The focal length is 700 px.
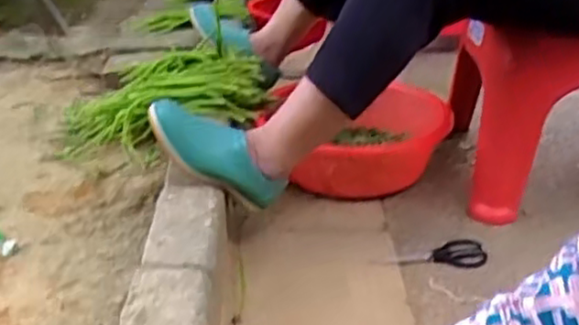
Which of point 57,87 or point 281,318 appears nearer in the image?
point 281,318

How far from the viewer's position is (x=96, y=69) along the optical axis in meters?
1.70

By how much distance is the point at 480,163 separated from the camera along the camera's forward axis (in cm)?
114.6

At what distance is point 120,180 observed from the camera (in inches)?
46.51

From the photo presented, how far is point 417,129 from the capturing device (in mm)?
1504

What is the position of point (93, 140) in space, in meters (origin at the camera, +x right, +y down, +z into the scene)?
(-0.380, -0.042, 1.338)

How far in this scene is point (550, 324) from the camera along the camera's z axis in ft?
1.07

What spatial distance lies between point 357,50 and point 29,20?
1443 millimetres

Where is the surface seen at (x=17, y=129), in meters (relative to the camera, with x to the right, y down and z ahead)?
(-0.555, -0.067, 1.398)

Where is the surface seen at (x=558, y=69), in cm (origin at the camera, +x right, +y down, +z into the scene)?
(39.4, -13.8, 106.2)

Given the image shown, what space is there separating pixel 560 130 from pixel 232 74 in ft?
2.30

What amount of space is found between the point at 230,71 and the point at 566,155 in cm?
69.9

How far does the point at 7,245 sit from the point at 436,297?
60.4cm

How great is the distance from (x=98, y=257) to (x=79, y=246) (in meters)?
0.05

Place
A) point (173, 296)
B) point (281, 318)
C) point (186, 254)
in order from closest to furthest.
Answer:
point (173, 296) < point (186, 254) < point (281, 318)

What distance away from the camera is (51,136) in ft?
4.52

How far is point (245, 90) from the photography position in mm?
1271

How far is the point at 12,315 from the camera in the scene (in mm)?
855

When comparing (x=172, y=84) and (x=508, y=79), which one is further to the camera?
(x=172, y=84)

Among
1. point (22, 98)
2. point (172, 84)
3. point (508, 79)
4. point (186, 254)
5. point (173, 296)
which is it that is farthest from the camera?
point (22, 98)

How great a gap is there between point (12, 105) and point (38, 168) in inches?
14.08

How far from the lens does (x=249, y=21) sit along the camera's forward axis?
6.580ft

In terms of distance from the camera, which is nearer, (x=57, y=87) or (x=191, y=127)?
(x=191, y=127)
